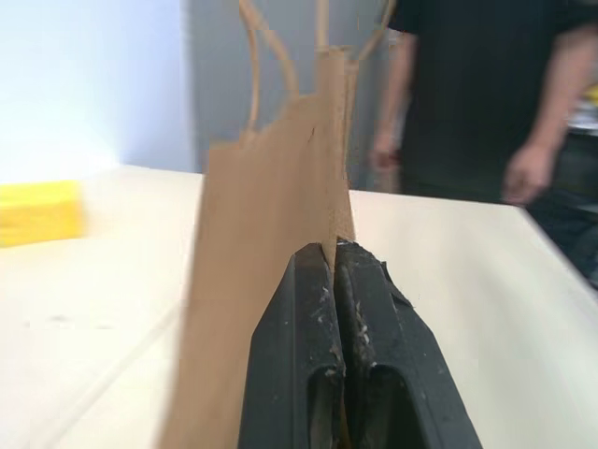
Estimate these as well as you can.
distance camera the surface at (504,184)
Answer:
883mm
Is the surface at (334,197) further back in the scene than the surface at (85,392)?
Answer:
no
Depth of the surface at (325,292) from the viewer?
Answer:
68mm
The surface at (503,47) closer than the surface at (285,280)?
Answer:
no
